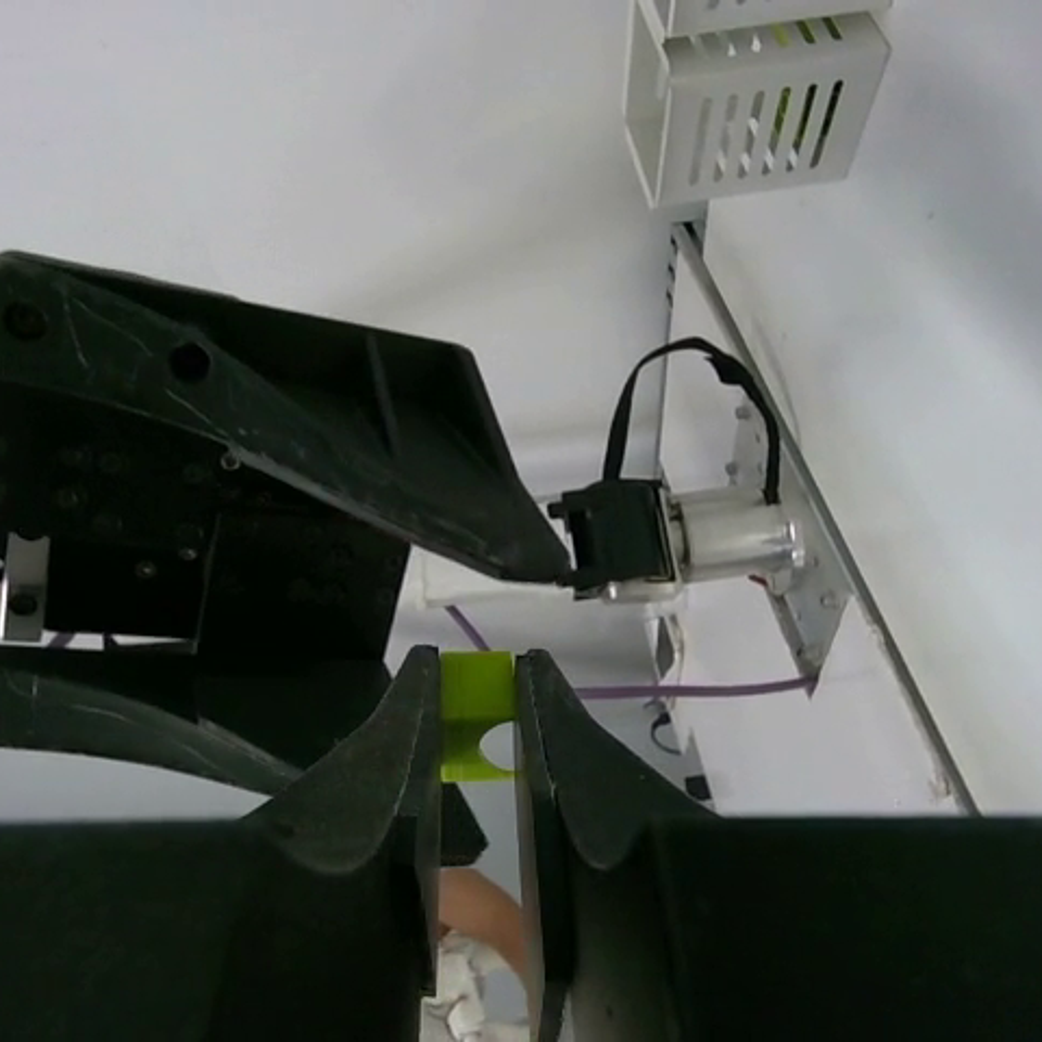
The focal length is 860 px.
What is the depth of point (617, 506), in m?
0.576
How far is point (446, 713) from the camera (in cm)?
13.0
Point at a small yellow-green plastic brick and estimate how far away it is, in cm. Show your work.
Location: (476, 678)
Edge pixels: (477, 652), (477, 780)
Apparent size = 780 - 652 = 128 px
Physical size: about 2.0 cm
Distance = focal length * physical size / apparent size = 860 * 2.0 / 128 = 13.4 cm
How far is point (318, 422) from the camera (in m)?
0.161
